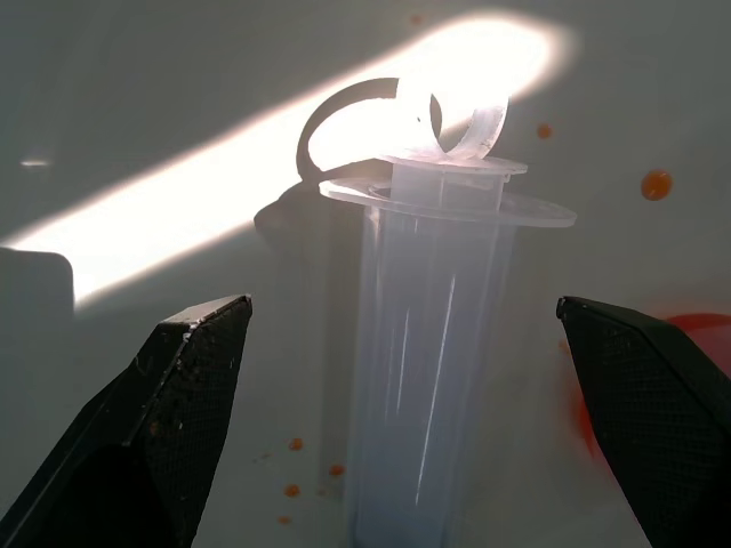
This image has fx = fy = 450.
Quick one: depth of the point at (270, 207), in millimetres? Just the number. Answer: 132
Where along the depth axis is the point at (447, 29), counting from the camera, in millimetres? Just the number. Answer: 116
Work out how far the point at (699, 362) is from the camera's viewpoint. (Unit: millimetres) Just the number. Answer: 68
